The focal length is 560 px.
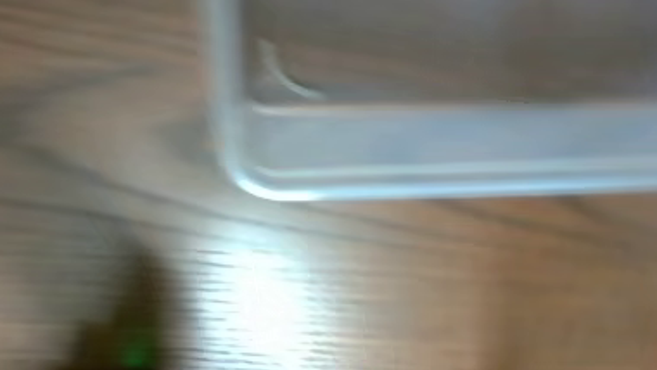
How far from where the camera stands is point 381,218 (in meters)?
0.32

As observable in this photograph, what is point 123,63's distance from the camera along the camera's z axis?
27.4 centimetres

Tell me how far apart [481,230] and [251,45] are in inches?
6.68

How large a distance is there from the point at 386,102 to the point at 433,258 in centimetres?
9.9

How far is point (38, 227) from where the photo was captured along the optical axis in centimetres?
29.1

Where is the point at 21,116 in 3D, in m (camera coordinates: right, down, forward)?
(-0.151, -0.033, 0.273)

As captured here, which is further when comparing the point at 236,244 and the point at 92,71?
the point at 236,244

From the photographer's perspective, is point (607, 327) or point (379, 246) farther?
point (607, 327)

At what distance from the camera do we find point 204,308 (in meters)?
0.32

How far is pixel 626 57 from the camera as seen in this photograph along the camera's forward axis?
317mm

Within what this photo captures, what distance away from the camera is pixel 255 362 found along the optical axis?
339mm

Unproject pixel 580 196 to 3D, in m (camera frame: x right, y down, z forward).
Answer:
(0.150, 0.007, 0.340)

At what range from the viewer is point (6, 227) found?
28.8 centimetres

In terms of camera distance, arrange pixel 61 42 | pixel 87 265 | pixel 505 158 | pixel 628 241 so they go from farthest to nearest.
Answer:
pixel 628 241
pixel 505 158
pixel 87 265
pixel 61 42

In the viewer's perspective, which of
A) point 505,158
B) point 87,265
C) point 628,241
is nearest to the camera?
point 87,265

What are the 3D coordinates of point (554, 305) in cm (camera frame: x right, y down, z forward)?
(14.6, 7.8, 36.3)

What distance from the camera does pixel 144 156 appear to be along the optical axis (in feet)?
0.95

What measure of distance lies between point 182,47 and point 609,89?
232 mm

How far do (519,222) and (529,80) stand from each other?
83 millimetres

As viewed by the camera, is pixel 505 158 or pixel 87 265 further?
pixel 505 158

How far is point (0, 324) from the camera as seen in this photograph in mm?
304

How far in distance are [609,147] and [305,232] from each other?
0.18 meters

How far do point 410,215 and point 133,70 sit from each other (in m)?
0.17
